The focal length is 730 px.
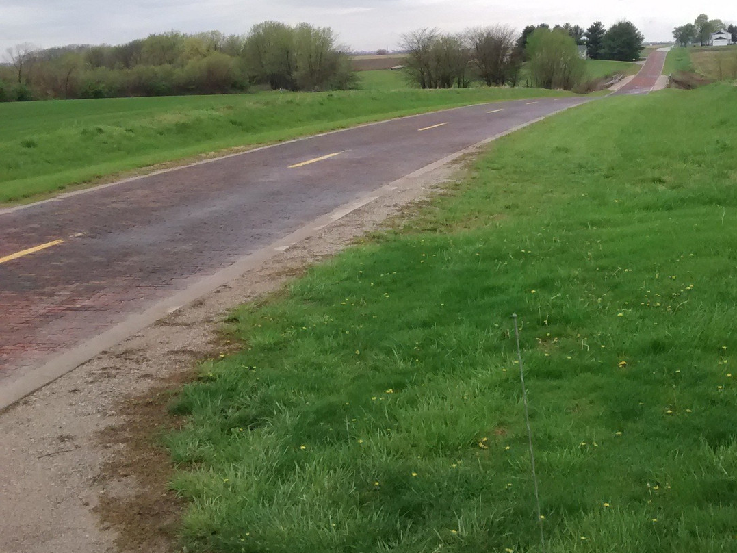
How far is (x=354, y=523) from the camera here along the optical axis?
327 centimetres

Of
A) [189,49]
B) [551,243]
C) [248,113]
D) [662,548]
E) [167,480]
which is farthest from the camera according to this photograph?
[189,49]

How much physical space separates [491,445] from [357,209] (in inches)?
298

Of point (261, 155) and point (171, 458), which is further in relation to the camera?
point (261, 155)

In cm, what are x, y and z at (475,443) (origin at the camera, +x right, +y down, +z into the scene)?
(58, 91, 399)

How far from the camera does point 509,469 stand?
3.67 m

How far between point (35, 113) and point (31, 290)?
43.6m

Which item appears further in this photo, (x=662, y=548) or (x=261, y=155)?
(x=261, y=155)

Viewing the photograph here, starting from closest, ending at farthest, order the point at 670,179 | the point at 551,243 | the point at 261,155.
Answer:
the point at 551,243 < the point at 670,179 < the point at 261,155

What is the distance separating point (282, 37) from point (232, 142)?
61.7 metres

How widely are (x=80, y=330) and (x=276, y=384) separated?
7.96 ft

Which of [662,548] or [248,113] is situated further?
[248,113]

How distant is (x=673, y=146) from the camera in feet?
51.0

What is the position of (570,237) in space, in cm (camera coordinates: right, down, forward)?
(231, -44, 834)

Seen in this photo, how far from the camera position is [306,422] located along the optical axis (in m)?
4.26

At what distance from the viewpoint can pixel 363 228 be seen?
32.4ft

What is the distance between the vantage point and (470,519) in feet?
10.6

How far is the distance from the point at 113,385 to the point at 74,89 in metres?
72.2

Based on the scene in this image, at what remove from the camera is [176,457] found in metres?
4.00

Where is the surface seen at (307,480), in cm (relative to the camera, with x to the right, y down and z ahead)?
(-30, 101, 363)

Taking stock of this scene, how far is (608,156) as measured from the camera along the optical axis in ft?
49.0

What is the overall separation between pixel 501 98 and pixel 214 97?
71.8ft

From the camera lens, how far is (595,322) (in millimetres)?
5606
